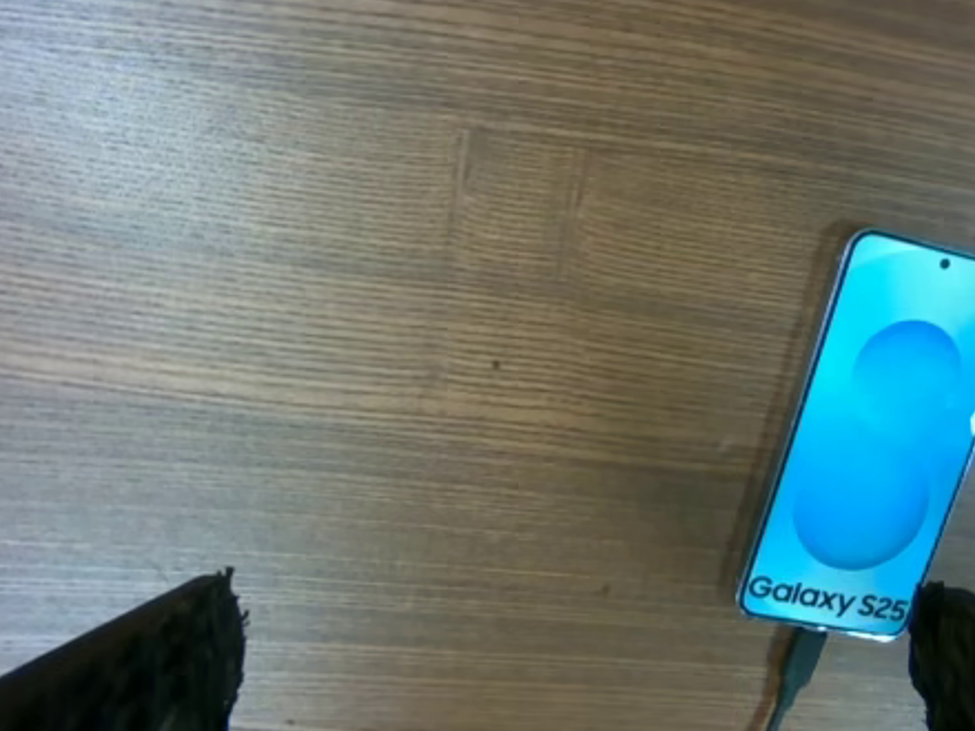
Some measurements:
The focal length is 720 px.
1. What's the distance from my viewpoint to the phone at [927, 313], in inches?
The phone at [927, 313] sits about 9.6 inches away.
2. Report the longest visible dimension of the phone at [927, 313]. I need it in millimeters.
144 millimeters or so.
